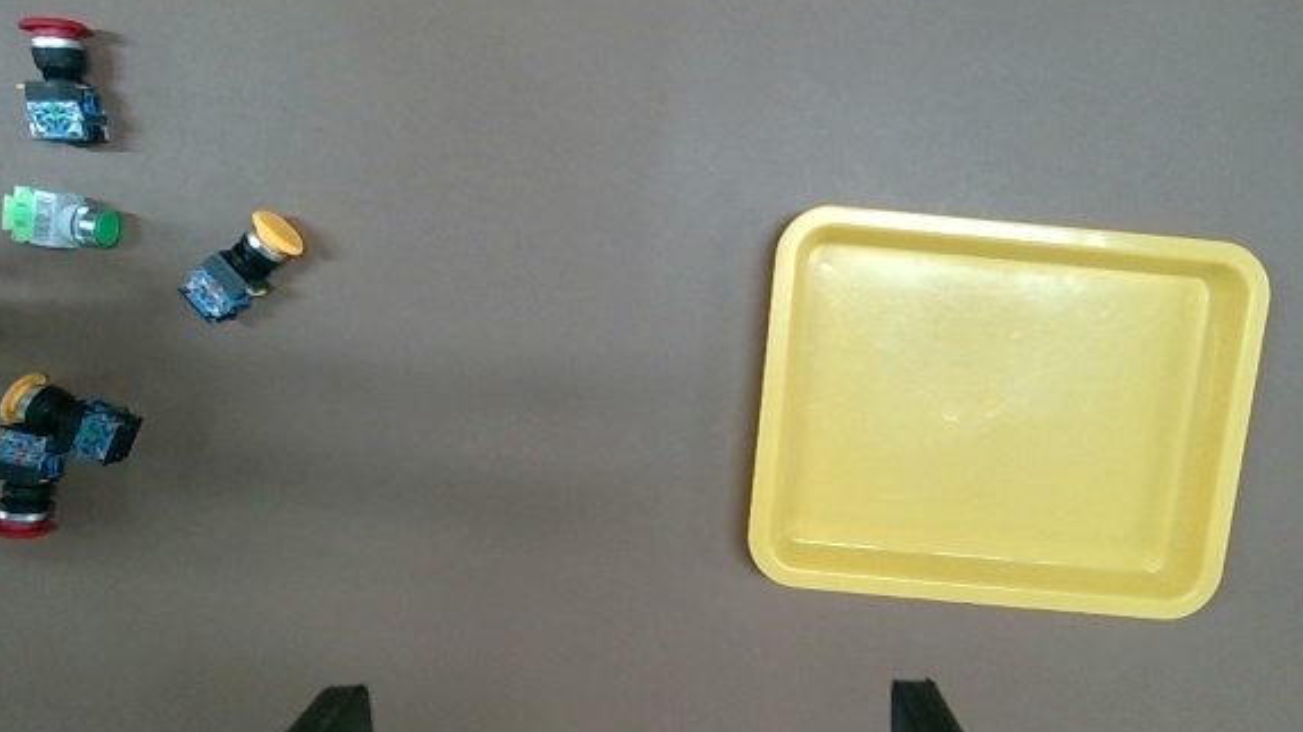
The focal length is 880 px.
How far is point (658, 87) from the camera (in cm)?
60.2
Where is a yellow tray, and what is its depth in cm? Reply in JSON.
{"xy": [1008, 410], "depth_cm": 62.7}
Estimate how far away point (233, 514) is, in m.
0.644
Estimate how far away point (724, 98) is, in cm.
60.3
